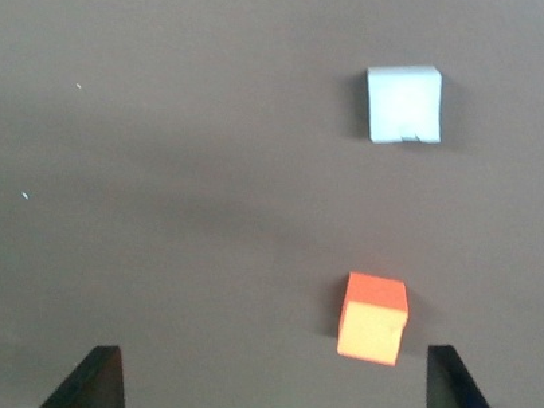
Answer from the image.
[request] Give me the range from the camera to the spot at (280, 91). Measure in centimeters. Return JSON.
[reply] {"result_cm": 51.3}
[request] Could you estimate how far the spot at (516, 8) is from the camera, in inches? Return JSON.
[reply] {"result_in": 17.8}
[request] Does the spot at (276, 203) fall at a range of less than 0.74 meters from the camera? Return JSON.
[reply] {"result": true}
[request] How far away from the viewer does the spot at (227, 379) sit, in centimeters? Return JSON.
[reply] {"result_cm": 64.1}
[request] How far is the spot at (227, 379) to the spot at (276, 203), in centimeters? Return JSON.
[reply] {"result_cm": 23.7}
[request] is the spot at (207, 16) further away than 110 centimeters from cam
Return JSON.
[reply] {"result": false}
